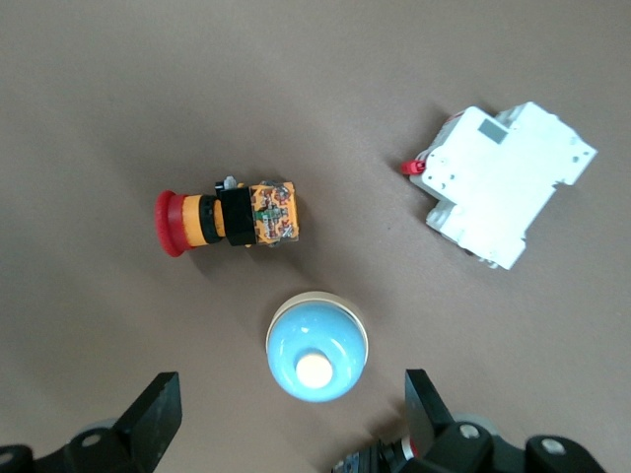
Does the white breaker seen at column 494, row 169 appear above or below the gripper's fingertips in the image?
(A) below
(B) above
B
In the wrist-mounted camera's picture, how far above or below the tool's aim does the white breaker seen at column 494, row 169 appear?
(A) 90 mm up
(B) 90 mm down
A
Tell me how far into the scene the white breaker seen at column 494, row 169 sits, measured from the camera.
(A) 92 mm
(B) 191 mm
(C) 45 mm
B
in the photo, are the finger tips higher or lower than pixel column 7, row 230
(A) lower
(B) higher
A
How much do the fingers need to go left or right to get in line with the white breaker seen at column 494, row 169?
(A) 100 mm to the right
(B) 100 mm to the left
A
